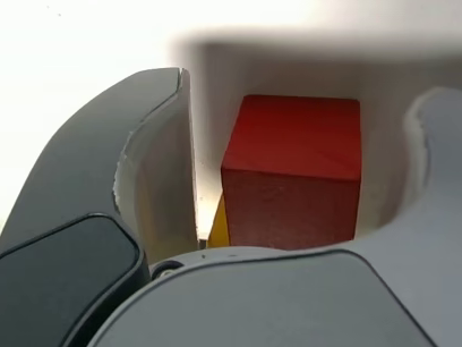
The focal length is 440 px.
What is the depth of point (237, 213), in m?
0.137
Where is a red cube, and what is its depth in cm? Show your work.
Position in the image: (292, 159)
Opposite edges: (221, 170), (360, 175)
Span in pixels = sqrt((360 - 221)^2 + (175 - 170)^2) = 139 px
True span: about 3.8 cm
Distance = focal length * true span / span in pixels = 440 * 3.8 / 139 = 12.0 cm
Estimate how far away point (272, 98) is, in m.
0.158
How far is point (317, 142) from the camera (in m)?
0.134
